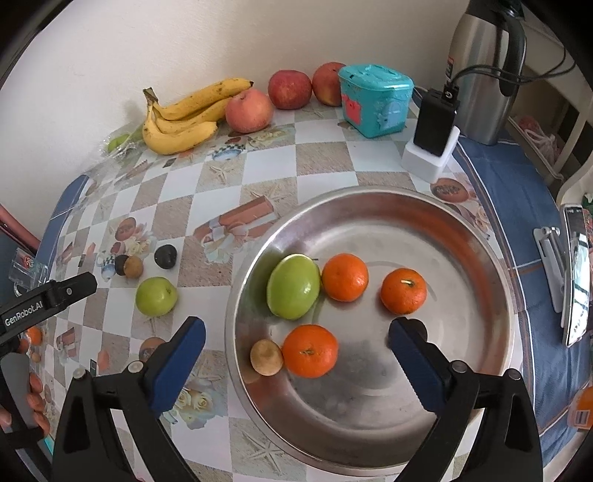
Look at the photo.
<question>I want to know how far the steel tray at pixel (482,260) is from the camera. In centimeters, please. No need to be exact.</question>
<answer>Approx. 15 cm.</answer>
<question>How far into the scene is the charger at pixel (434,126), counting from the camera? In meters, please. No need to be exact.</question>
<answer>Approx. 0.17 m.</answer>
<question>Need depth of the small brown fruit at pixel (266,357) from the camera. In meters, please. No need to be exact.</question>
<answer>Approx. 0.15 m.</answer>
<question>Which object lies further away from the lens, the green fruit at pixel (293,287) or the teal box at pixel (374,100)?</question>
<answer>The teal box.</answer>
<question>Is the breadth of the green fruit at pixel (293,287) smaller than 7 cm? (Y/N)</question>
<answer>Y.</answer>
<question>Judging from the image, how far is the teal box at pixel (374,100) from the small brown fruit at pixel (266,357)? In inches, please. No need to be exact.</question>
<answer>Approx. 11 in.</answer>
